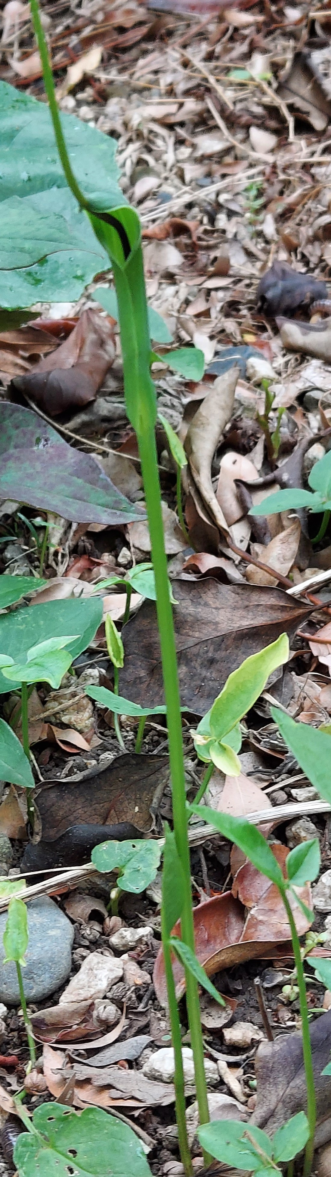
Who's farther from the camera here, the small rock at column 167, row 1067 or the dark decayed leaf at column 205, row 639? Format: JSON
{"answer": "dark decayed leaf"}

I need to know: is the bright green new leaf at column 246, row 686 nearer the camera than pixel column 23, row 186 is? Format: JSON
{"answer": true}

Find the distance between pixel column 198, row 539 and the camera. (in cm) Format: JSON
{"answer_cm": 69}

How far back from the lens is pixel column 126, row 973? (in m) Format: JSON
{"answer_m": 0.50}

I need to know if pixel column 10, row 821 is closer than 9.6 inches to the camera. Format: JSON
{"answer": false}

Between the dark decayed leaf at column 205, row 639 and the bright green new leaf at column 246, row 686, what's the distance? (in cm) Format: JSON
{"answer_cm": 17}

